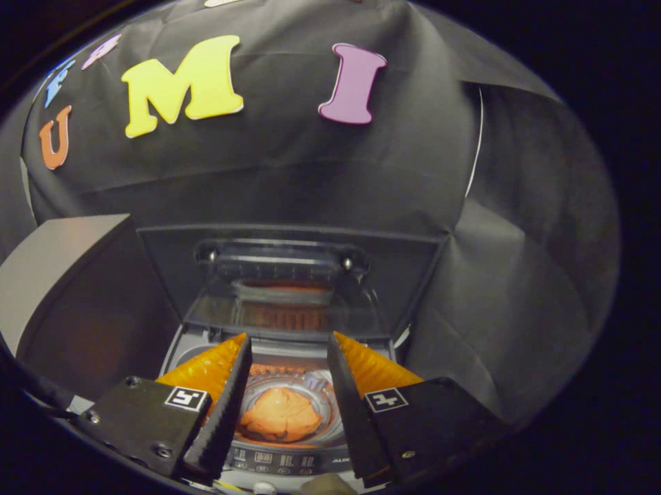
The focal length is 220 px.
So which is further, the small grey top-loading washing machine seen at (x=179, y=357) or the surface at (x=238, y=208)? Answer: surface at (x=238, y=208)
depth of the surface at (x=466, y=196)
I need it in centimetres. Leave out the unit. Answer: 50.2
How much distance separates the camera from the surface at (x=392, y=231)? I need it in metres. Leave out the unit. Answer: 0.656
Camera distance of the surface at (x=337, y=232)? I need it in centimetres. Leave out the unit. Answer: 22.4
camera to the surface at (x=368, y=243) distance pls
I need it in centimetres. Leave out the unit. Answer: 23.4
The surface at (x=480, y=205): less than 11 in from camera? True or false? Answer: false
